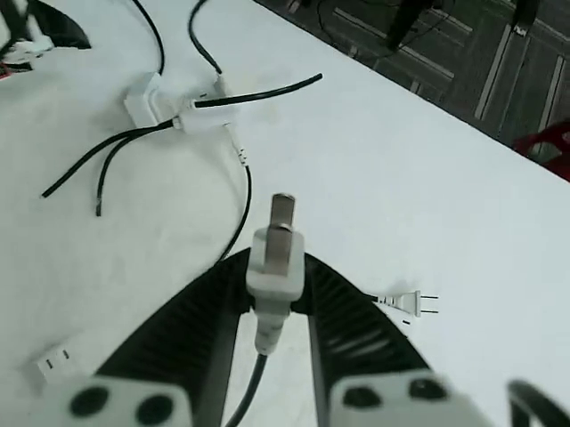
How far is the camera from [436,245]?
1.294 feet

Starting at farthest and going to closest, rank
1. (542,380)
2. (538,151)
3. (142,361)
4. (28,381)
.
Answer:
1. (538,151)
2. (542,380)
3. (28,381)
4. (142,361)

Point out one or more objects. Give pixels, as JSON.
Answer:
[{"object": "white two-prong plug", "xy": [279, 254]}]

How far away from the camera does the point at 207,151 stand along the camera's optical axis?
1.255 feet

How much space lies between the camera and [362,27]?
1.35 m

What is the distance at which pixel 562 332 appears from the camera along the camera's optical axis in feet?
1.27

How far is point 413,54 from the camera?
4.433 feet

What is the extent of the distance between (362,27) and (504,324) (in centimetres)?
120.4

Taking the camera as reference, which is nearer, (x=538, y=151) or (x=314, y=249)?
(x=314, y=249)

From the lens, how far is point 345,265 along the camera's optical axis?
14.62 inches

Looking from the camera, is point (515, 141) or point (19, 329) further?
point (515, 141)

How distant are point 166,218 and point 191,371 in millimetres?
286

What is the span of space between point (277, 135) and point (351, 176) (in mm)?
84

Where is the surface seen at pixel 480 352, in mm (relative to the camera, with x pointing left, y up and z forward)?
(-182, -131, 368)

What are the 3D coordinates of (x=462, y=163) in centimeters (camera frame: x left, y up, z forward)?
(-19.3, 4.8, 42.9)

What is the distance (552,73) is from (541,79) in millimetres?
64

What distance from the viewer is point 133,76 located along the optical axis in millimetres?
397

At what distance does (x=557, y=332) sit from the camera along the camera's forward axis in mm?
387
